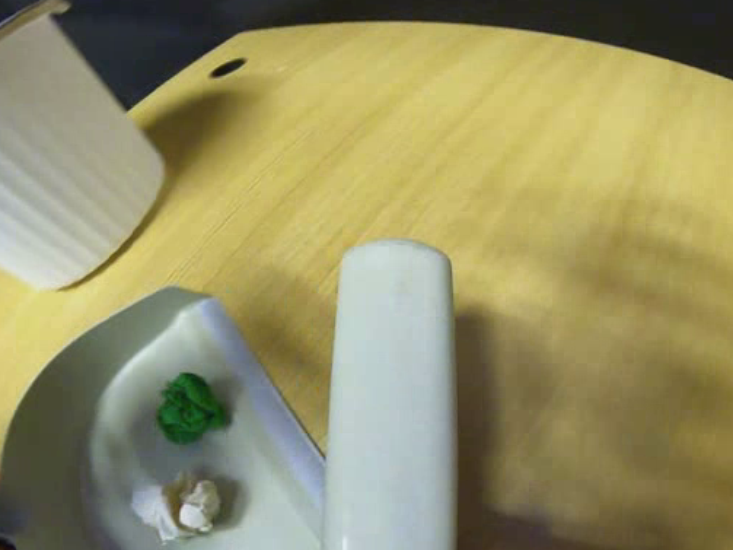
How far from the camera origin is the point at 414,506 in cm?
9.6

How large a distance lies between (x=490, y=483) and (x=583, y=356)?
0.084m

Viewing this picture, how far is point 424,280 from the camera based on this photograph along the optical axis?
130mm

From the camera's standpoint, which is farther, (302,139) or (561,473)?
(302,139)

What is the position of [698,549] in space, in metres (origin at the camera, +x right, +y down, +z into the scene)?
(0.153, 0.129, 0.134)

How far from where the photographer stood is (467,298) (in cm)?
24.4

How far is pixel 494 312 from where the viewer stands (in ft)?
0.770

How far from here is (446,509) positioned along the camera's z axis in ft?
0.320

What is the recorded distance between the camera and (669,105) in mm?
296

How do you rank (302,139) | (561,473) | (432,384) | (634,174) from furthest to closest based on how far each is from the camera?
1. (302,139)
2. (634,174)
3. (561,473)
4. (432,384)

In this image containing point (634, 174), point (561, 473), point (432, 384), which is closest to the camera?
point (432, 384)

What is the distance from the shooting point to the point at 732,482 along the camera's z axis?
0.148 m

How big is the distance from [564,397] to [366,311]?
0.132m

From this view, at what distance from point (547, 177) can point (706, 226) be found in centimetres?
10.8

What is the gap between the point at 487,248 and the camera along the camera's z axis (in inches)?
10.31

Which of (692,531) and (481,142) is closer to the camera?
(692,531)

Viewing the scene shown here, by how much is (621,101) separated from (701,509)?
0.327 metres

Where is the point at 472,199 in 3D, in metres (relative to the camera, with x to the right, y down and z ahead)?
(0.066, -0.056, 0.287)

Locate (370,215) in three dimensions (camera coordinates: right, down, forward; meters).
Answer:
(0.003, -0.044, 0.299)

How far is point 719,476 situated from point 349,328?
7.54 inches

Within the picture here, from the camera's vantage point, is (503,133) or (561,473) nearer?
(561,473)

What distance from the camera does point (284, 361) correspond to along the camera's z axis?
9.67 inches

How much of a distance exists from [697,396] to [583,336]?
69 millimetres
